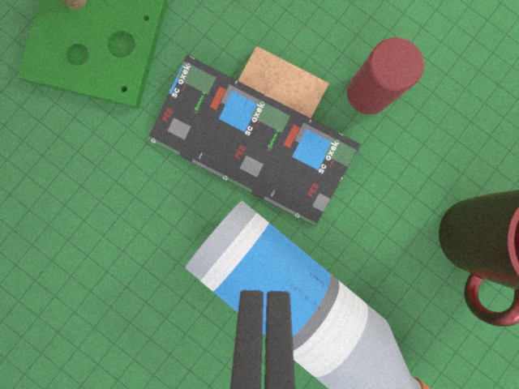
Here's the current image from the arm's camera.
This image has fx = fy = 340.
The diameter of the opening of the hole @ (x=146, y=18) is 0.5 cm.
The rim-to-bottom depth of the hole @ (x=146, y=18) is 0.3 cm.
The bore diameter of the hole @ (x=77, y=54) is 2.0 cm.
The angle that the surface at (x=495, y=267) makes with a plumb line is 1 deg.
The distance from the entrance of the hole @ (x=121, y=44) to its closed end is 0.7 cm.
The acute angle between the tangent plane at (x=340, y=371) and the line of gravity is 67 deg.
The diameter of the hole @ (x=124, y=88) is 0.5 cm.
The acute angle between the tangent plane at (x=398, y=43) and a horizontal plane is 1 deg.
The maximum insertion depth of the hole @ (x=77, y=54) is 0.6 cm.
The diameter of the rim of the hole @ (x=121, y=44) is 2.4 cm.
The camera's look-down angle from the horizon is 86 deg.
